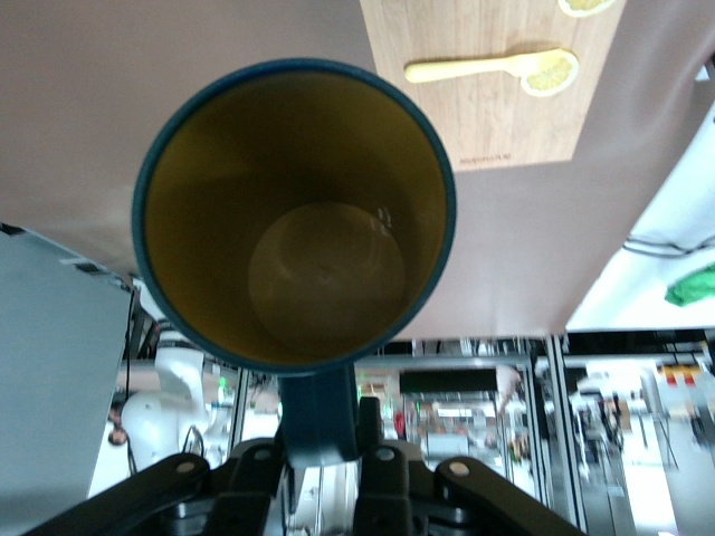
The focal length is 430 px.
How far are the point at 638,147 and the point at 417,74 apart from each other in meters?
0.347

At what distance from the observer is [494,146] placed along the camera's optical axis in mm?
586

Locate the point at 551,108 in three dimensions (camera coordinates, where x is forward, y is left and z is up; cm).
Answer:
(51.7, -22.9, 19.7)

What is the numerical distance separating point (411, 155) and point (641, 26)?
440mm

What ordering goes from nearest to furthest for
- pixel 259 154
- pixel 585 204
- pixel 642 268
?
pixel 259 154
pixel 585 204
pixel 642 268

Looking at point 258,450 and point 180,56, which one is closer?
point 258,450

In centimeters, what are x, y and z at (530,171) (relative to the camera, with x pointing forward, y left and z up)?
(65.0, -25.5, 15.3)

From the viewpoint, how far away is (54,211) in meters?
0.805

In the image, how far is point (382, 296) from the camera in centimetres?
18.0

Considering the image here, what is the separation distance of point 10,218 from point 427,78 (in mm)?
839

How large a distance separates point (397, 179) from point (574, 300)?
1.200 meters

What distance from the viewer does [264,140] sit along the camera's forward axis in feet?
0.453

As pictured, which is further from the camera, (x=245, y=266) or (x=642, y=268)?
(x=642, y=268)

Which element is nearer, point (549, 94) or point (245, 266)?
point (245, 266)

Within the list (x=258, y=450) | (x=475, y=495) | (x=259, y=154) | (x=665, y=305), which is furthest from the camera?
(x=665, y=305)

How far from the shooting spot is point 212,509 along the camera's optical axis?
0.090m

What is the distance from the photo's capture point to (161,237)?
114 mm

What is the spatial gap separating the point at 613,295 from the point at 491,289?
1.112 ft

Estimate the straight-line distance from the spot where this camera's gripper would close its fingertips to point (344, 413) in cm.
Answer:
5.1

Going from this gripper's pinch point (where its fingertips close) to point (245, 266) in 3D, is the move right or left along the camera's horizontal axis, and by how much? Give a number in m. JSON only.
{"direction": "left", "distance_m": 0.036}

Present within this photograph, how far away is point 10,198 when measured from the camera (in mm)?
761

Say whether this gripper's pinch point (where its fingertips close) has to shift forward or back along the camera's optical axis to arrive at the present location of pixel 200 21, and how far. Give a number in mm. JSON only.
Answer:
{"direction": "forward", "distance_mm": 272}

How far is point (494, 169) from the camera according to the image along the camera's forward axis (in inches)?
25.38

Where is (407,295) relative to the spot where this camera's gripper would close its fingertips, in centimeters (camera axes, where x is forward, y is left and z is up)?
(0.6, -2.8, 5.3)

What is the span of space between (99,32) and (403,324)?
51.8 cm

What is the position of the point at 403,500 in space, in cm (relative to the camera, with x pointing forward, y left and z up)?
(9.3, -0.9, -5.0)

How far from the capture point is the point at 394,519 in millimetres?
86
